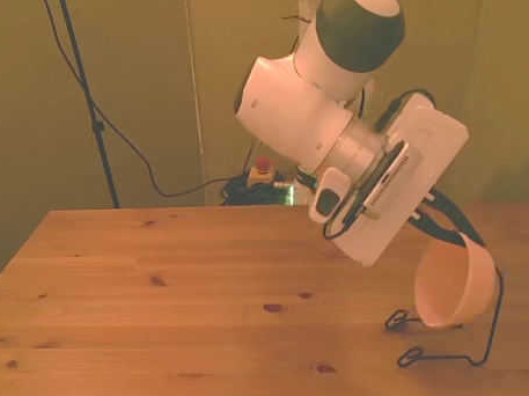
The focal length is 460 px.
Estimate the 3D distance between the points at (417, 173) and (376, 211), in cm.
6.3
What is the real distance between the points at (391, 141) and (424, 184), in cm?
6.3
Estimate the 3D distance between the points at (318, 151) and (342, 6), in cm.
14.9
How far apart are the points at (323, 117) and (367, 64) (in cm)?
7.3
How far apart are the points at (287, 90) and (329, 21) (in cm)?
8.1
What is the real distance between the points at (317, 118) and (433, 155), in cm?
14.1
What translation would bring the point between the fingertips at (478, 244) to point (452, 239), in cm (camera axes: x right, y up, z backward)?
-3.6, 0.7, 0.9
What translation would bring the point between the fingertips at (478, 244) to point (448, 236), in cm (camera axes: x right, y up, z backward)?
-4.1, 1.0, 0.9
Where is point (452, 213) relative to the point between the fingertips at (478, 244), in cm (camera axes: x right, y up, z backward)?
-3.9, 3.7, 1.5
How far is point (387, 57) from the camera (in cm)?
49.9
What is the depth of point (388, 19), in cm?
47.3
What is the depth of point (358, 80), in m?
0.527
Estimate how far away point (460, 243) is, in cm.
54.9
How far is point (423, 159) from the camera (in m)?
0.527
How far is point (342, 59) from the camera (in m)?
0.499
